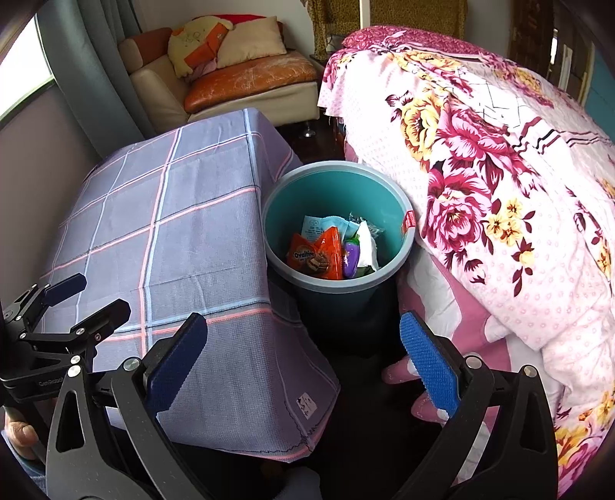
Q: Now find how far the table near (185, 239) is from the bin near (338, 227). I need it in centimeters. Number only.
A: 22.8
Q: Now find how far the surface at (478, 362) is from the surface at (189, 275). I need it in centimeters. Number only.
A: 26.6
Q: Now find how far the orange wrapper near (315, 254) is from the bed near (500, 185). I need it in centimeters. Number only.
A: 27.5
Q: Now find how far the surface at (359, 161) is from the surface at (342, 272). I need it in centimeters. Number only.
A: 27.4
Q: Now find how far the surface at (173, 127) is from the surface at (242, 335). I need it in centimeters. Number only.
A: 111.8
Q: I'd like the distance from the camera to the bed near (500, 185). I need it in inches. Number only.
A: 7.3
